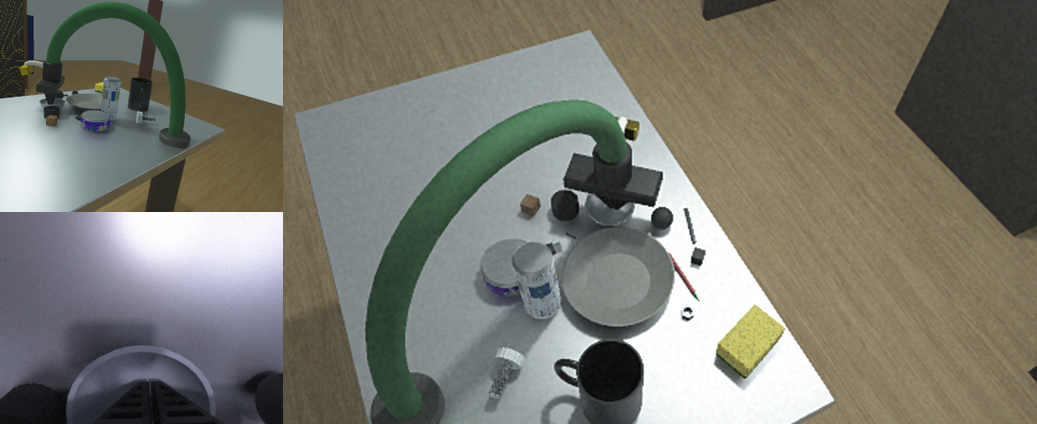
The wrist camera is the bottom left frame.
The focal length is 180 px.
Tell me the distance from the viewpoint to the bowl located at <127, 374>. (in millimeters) Maybe 113 millimeters.
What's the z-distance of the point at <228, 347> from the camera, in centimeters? Depth: 11.4 centimeters.
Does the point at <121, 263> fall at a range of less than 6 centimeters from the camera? no
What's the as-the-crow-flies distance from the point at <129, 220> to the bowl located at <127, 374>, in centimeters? Close to 8.9 centimeters.
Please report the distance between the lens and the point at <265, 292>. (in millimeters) About 107 millimeters.
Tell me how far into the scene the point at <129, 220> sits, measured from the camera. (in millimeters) Looks like 96 millimeters.
